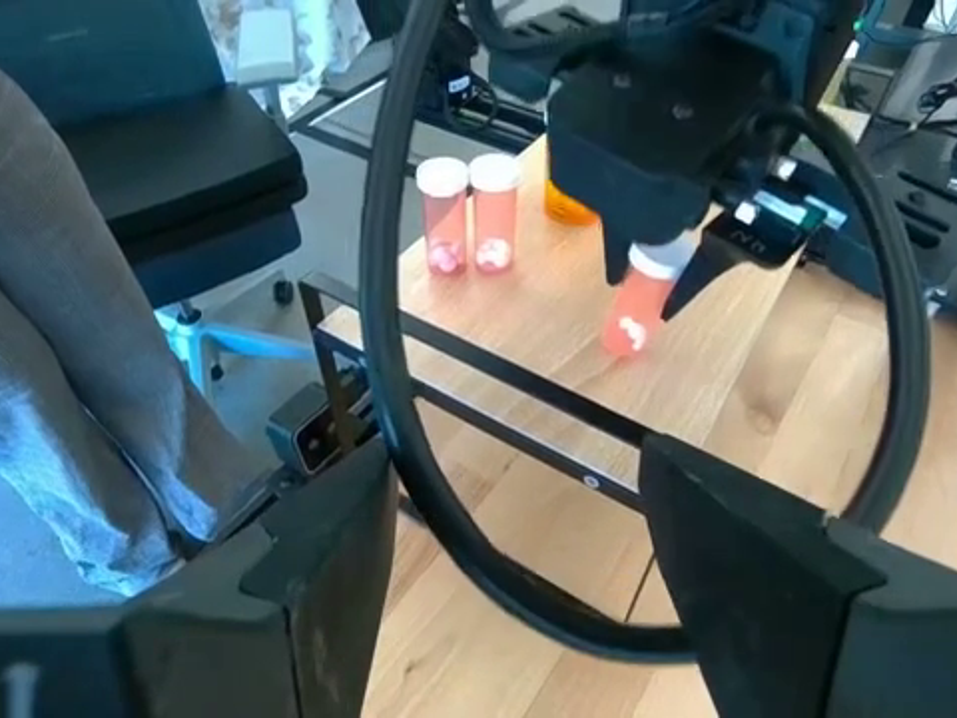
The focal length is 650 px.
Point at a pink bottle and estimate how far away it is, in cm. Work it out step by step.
Position in the image: (443, 170)
Edge pixels: (442, 158), (442, 274)
Size in the image = 274 − 158 = 116 px
True size ≈ 6.4 cm
Distance = focal length × true size ÷ size in the image = 650 × 6.4 ÷ 116 = 35.9 cm
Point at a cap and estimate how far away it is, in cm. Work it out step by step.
Position in the image: (497, 168)
Edge pixels: (471, 172), (521, 172)
Size in the image = 521 − 471 = 50 px
True size ≈ 2.5 cm
Distance = focal length × true size ÷ size in the image = 650 × 2.5 ÷ 50 = 32.5 cm
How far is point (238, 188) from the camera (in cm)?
106.1
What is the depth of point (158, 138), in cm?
113.8
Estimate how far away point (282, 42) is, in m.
1.058
